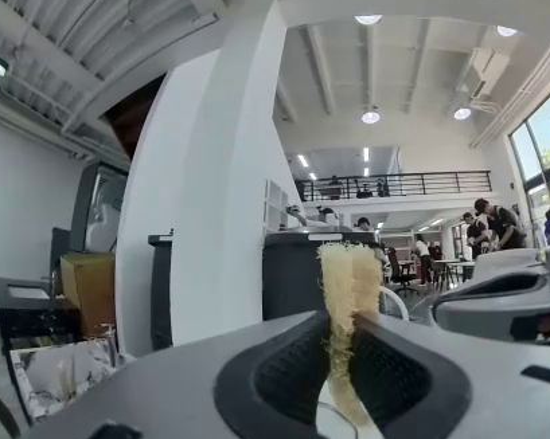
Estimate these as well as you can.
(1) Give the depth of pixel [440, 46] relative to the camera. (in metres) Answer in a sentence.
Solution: Pixel [440, 46] appears at a camera distance of 2.710 m.
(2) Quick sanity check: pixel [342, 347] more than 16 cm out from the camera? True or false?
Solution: false
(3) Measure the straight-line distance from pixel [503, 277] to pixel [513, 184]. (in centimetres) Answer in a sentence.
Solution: Pixel [503, 277] and pixel [513, 184] sit about 662.1 cm from each other.
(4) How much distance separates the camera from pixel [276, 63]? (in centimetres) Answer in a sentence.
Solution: Pixel [276, 63] has a depth from the camera of 94.7 cm.
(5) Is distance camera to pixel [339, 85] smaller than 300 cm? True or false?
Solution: false
